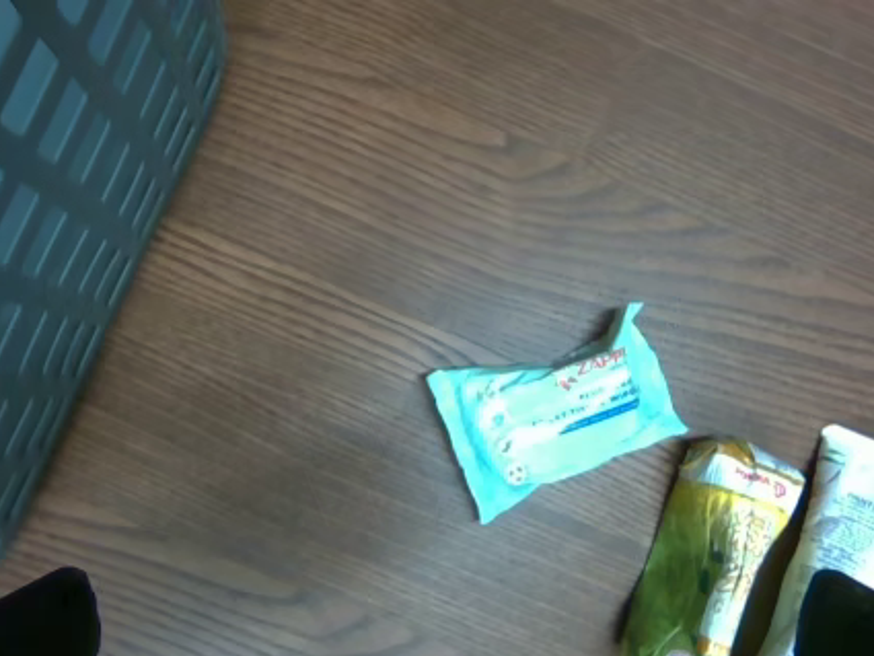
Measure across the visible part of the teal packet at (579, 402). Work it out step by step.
Actual size ≈ 12.2 cm
Edge pixels: (453, 450), (661, 372)
Size in the image = sqrt((661 - 453)^2 + (450 - 372)^2) = 222 px
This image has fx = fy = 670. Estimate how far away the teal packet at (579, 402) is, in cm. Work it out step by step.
Depth = focal length * actual size / size in the image = 670 * 12.2 / 222 = 36.8 cm
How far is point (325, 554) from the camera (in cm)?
36.5
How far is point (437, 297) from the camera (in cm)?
37.8
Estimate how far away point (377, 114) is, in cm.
38.1
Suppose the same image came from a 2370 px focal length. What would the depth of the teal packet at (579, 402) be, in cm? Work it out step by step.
Depth = focal length * actual size / size in the image = 2370 * 12.2 / 222 = 130.2 cm
